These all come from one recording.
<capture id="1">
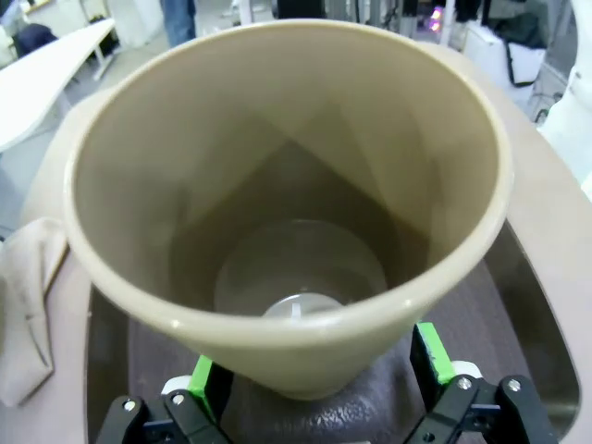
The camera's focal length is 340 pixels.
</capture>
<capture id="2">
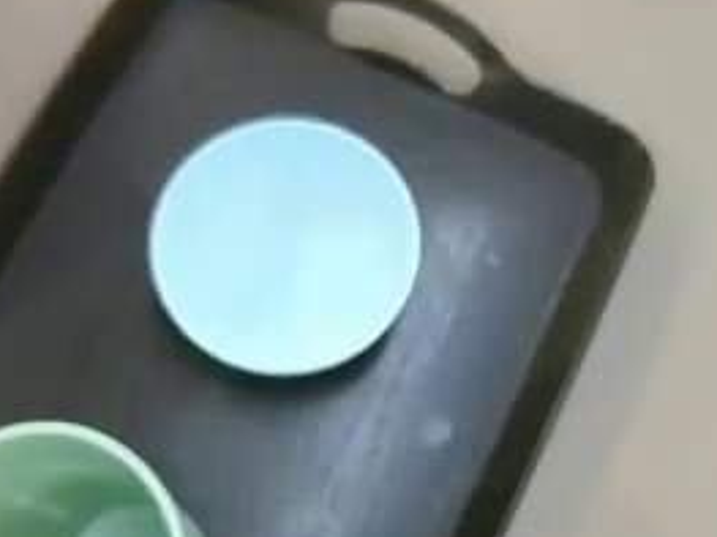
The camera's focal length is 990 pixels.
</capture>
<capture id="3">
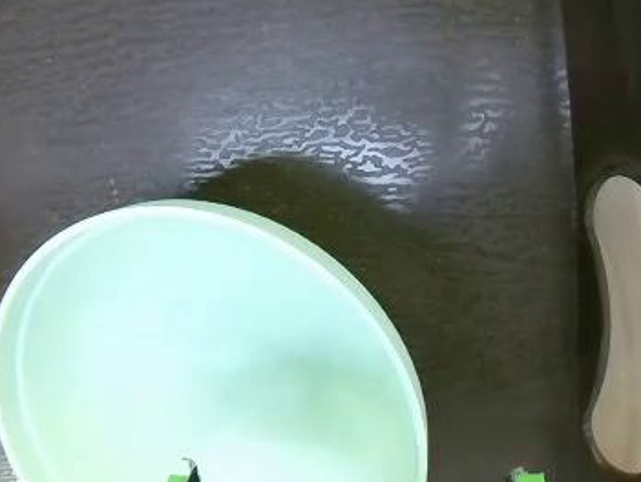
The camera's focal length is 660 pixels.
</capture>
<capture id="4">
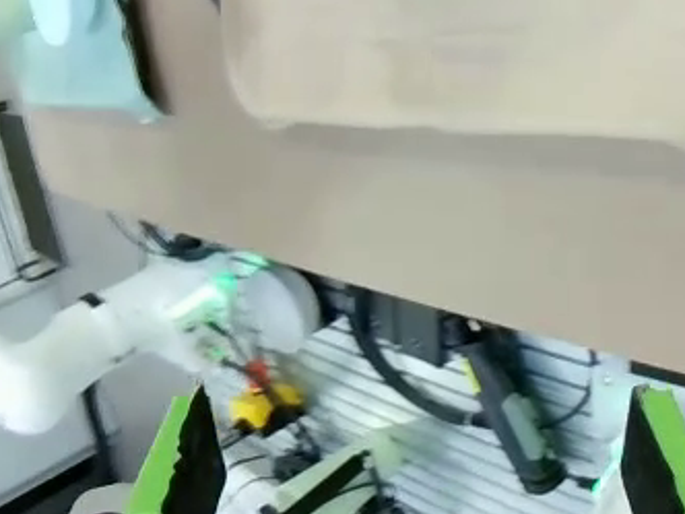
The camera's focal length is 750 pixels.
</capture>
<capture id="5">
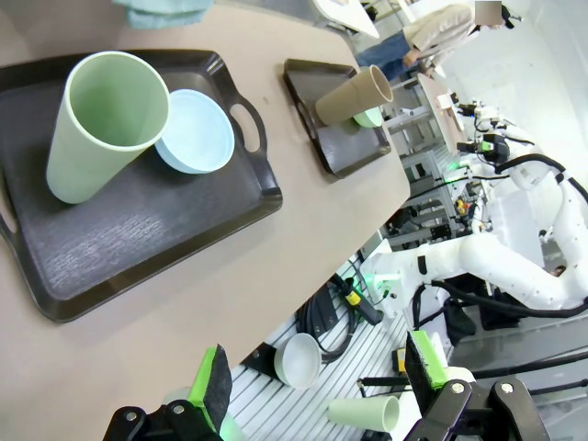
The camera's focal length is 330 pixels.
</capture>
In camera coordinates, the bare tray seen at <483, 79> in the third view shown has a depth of 17 cm.
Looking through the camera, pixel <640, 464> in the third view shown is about 17 cm away.
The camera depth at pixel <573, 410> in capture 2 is 46 cm.
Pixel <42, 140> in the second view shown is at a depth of 47 cm.
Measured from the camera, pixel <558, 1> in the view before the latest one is 38 cm away.
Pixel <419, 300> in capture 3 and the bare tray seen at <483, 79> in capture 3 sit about 6 cm from each other.
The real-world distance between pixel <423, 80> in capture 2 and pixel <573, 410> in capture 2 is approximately 18 cm.
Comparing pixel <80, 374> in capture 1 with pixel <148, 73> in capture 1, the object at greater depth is pixel <80, 374> in capture 1.
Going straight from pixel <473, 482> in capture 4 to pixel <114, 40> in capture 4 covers 67 cm.
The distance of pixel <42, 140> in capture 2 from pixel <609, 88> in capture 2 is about 29 cm.
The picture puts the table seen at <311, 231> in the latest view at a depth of 61 cm.
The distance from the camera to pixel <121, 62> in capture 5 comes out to 22 cm.
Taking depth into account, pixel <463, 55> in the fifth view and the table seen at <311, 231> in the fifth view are 441 cm apart.
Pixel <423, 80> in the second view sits 51 cm from the camera.
